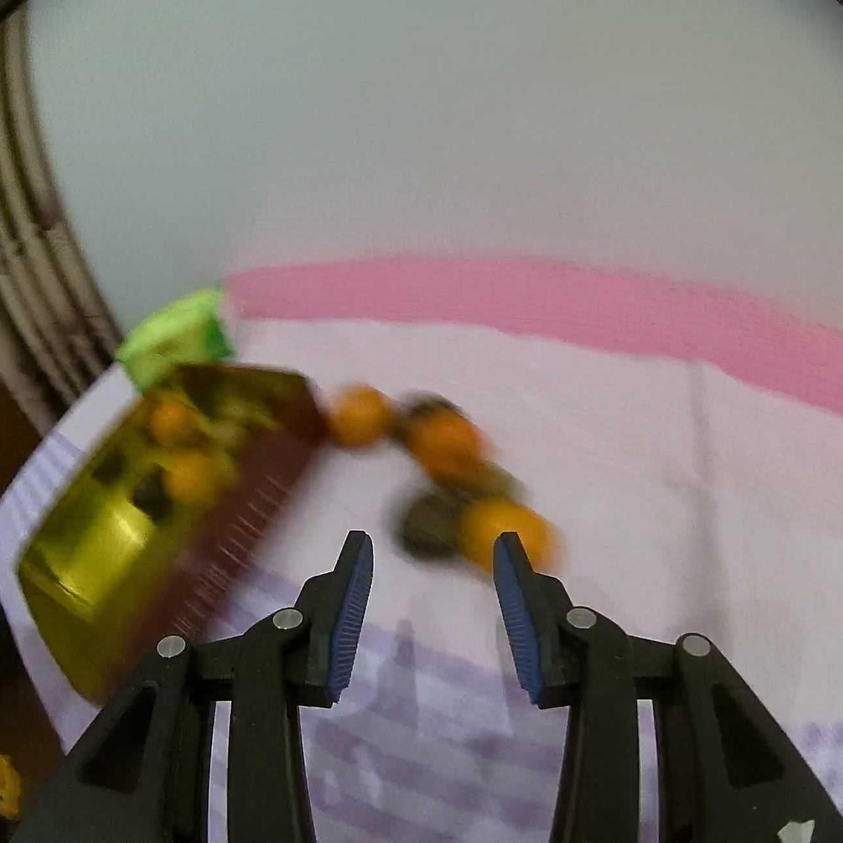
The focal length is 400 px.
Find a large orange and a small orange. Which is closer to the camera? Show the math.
Large orange: at (445, 443), depth: about 20.5 cm
Small orange: at (484, 519), depth: about 17.5 cm
Compare the depths: 17.5 < 20.5
Closer to the camera: small orange
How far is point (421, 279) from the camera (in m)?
0.422
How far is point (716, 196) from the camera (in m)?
0.260
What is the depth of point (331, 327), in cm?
37.7
